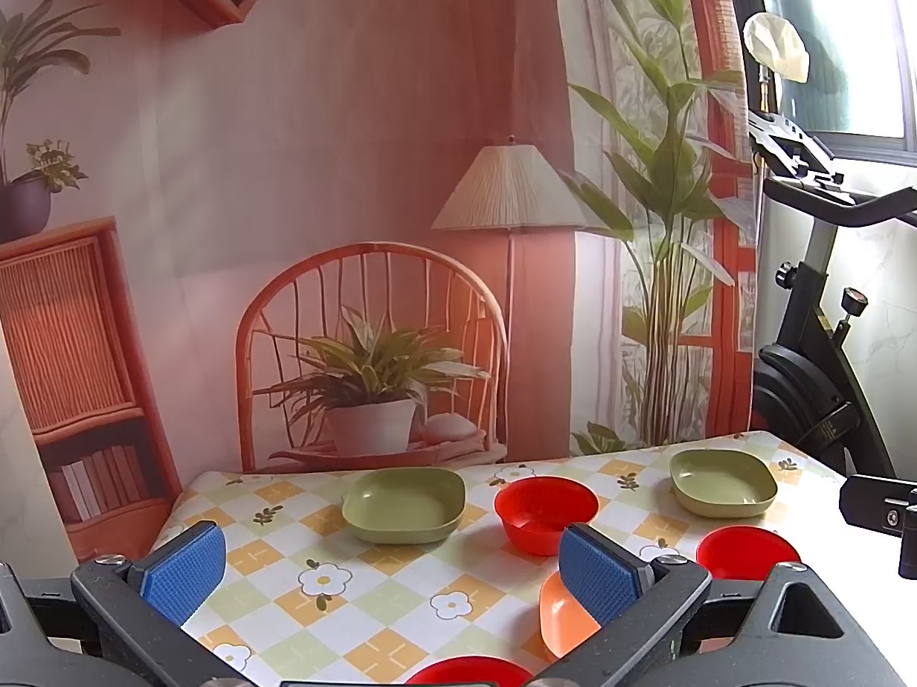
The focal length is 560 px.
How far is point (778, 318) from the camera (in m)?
1.06
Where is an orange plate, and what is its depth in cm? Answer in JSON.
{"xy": [567, 623], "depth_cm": 48.2}
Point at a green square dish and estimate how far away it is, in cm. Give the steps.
Pixel: (393, 505)
Edge pixels: (343, 505), (465, 505)
Size in the image = 465 - 343 = 122 px
Actual size ≈ 15.3 cm
Depth = focal length · actual size / size in the image = 560 · 15.3 / 122 = 70.2 cm
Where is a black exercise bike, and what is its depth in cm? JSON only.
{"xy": [807, 395], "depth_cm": 86.9}
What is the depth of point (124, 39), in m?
0.58
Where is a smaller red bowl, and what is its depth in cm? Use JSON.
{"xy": [534, 509], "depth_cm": 65.2}
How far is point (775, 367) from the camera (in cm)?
95.8
